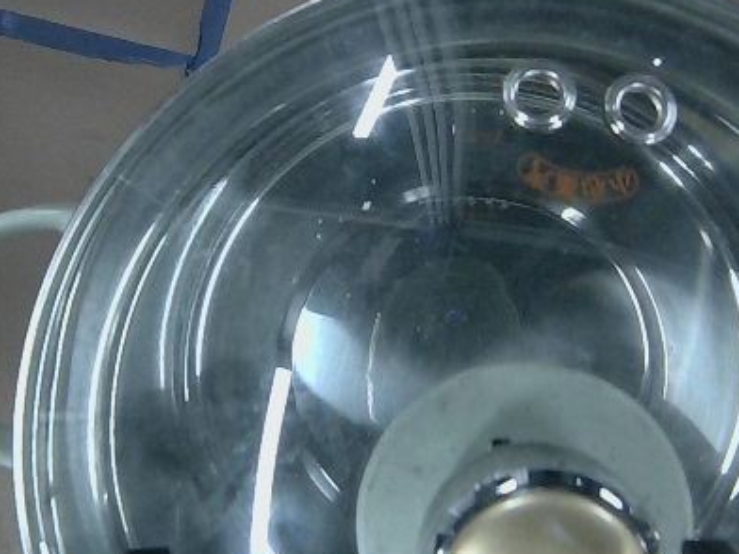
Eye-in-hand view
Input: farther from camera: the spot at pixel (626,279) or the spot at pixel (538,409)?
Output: spot at pixel (626,279)
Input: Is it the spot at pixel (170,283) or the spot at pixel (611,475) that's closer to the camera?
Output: spot at pixel (611,475)
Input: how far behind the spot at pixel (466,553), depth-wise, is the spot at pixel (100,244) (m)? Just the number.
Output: 0.058
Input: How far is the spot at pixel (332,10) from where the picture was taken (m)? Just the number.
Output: 0.202
